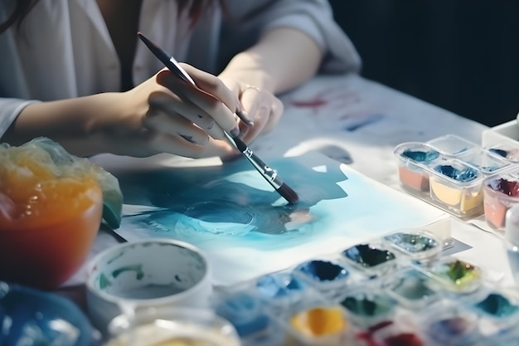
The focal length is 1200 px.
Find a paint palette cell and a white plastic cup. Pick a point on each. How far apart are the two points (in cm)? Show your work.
Paint palette cell: at (456, 275), depth ≈ 78.6 cm
White plastic cup: at (146, 279), depth ≈ 79.6 cm
Offset across the image ≈ 20.4 cm
Depth offset = 79.6 − 78.6 = 1.0 cm
Total distance = √(offset across the image² + depth offset²) = √(20.4² + 1.0²) = 20.4 cm
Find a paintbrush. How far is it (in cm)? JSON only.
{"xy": [235, 140], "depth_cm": 92.5}
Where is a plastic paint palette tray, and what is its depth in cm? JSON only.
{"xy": [448, 173], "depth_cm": 90.9}
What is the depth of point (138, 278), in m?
0.79
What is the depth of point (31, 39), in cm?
107.3
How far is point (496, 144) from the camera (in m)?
0.94
